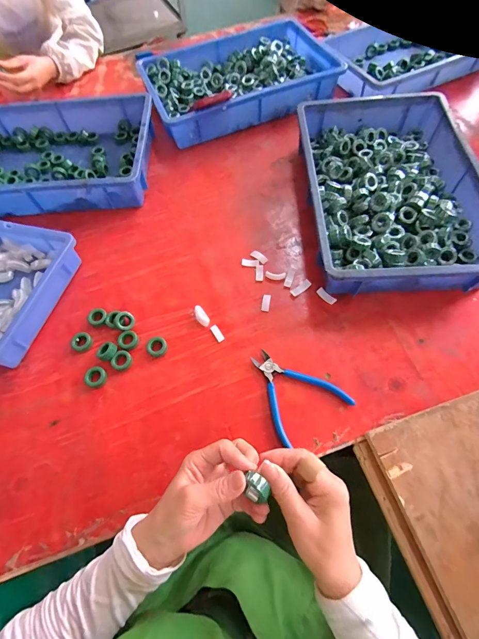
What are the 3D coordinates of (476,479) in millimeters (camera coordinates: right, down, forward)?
(288, 194, 376)

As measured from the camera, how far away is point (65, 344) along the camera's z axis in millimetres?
494

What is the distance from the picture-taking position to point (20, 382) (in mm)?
471

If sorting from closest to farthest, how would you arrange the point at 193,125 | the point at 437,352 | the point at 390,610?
the point at 390,610
the point at 437,352
the point at 193,125

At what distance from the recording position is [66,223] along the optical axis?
0.64 meters

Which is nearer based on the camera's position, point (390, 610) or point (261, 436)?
point (390, 610)

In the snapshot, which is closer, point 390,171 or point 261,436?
point 261,436

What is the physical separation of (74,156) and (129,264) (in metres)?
0.35

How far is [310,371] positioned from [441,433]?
18.0 cm

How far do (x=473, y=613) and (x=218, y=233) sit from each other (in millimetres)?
615

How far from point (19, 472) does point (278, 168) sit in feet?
2.29

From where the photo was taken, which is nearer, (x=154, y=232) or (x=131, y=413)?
(x=131, y=413)

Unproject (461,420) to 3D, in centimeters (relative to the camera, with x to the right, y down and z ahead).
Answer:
(29.1, 13.3, 40.6)

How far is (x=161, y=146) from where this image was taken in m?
0.72

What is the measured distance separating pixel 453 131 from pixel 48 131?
874 mm

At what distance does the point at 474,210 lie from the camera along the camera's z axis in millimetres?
528

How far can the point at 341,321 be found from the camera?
0.49 metres

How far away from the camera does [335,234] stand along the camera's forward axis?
506 mm

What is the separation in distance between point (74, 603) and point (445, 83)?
1184 millimetres

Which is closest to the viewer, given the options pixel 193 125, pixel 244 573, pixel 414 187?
pixel 244 573

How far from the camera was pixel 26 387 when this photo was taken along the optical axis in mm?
469

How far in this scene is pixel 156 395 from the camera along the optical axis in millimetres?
459

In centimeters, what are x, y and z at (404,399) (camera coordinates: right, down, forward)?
(23.4, 11.3, 43.8)
